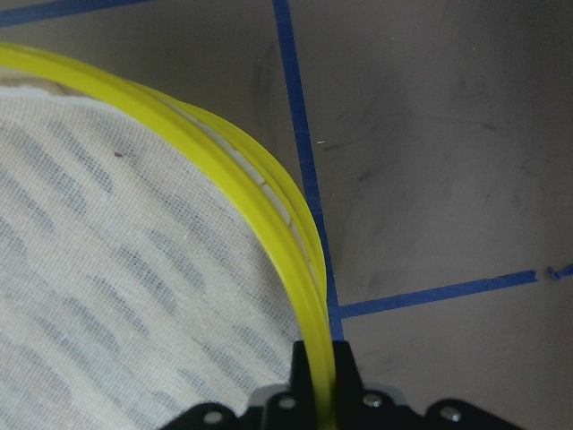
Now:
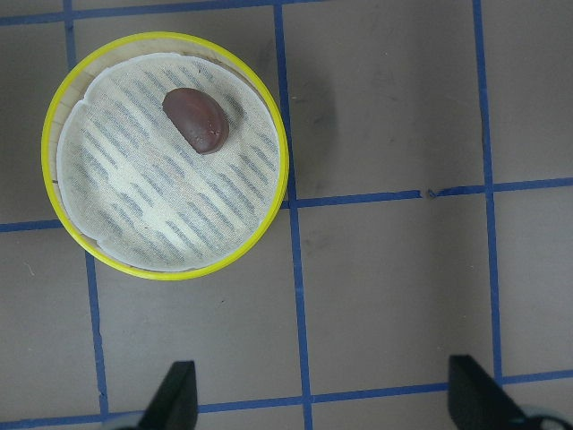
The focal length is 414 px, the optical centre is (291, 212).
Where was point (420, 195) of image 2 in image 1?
[535, 278]
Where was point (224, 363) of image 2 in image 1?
out of view
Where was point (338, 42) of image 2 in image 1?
[391, 36]
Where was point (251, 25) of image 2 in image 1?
[233, 20]
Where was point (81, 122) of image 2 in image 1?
out of view
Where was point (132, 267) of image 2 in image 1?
out of view
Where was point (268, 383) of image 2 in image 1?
out of view
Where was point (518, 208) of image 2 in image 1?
out of view
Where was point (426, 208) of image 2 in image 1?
[544, 296]
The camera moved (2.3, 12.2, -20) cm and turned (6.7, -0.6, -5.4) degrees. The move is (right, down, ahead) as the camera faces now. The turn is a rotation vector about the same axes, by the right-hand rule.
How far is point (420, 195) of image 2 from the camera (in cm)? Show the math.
In image 1: (535, 278)
Lens distortion: small
Without the rotation = (535, 278) rotated by (-6.7, 0.6, 5.4) degrees = (538, 353)
Shift in y = 353 - 195 = 158 px
Pixels from centre = 353 - 212 = 141 px
Depth = (focal length * move down - pixels from centre * move ahead) / shift = (414 * 12.2 - 141 * (-20)) / 158 = (5050.8 - (-2820)) / 158 = 7870.8 / 158 = 49.8 cm
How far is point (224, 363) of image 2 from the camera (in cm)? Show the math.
In image 1: out of view, so can't triangulate
Depth by eye: about 49.8 cm
